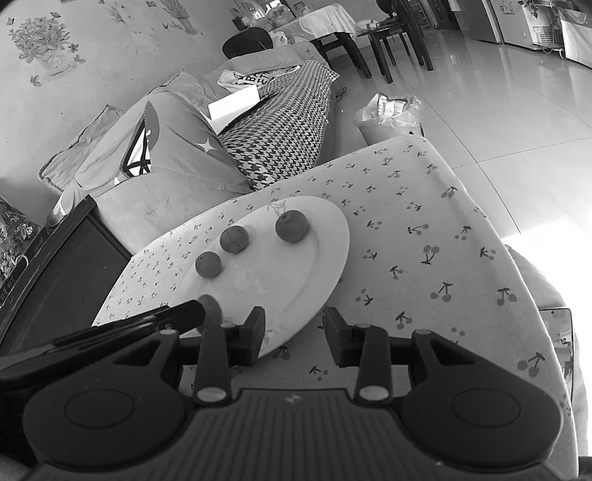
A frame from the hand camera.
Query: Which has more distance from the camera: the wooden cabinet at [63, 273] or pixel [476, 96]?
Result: pixel [476, 96]
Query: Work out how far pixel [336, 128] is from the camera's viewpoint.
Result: around 140.9 cm
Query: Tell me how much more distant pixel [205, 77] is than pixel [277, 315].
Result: around 116.4 cm
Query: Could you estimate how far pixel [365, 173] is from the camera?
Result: around 30.1 cm
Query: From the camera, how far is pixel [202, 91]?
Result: around 115.5 cm
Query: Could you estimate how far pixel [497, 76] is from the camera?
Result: around 104.8 cm
